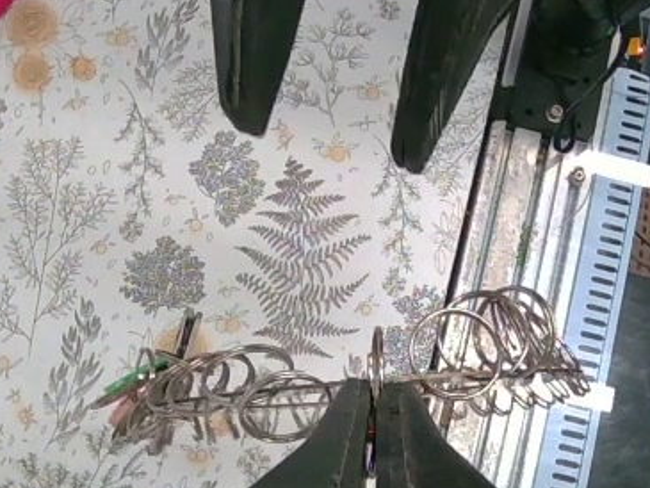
Prompt: What depth does the camera see the surface at (380, 211) at? Measure in meters. Number only.
Response: 0.540

Prompt: What depth does the camera see the green tag at (125, 380) at? Measure in meters. Number only.
Response: 0.492

Prompt: Is the surface at (412, 326) more than 0.2 m from where the picture was taken? (Y/N)
Response: Y

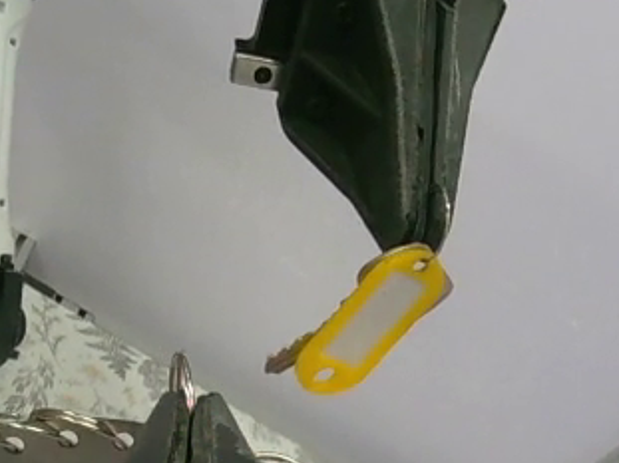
Prompt: What depth does the camera see the surface at (307, 62) at? Measure in meters. Number only.
Response: 0.241

Prompt: What depth does the camera see the surface at (8, 265) at? Measure in meters. Number only.
Response: 0.492

Prompt: Is the yellow key at (371, 326) more than 0.08 m from where the picture was taken? (Y/N)
Response: Y

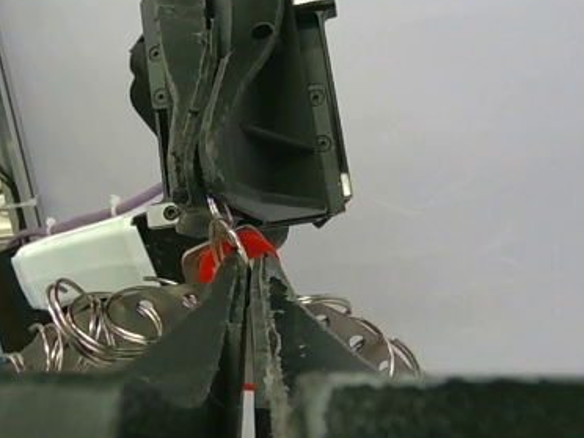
Prompt: What depth does the camera see the surface at (374, 251) at? Measure in meters. Number only.
Response: 0.752

Prompt: What depth does the camera see the surface at (283, 344) at? Measure in meters. Number only.
Response: 0.091

Prompt: Is the surface at (473, 244) more than 0.6 m from where the picture was taken? (Y/N)
Response: Y

